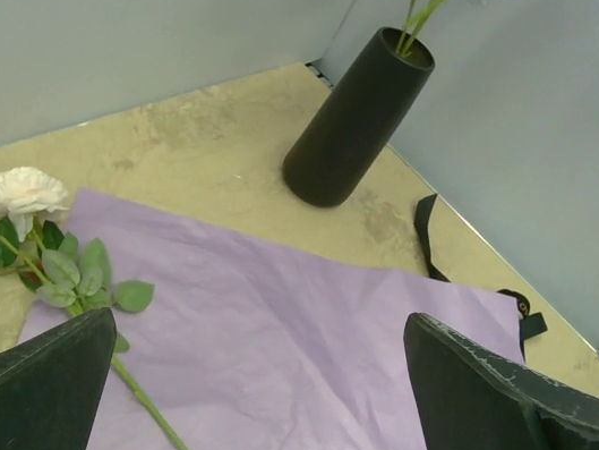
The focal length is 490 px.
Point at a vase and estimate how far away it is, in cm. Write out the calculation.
Location: (334, 152)
Endpoints: (329, 97), (388, 139)
Apparent size = sqrt((388 - 329)**2 + (139 - 97)**2) = 72 px
Physical size ~ 8.2 cm
Distance = focal length * physical size / apparent size = 490 * 8.2 / 72 = 55.8 cm
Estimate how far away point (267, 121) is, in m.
0.690
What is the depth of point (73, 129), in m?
0.539
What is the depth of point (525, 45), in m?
0.655
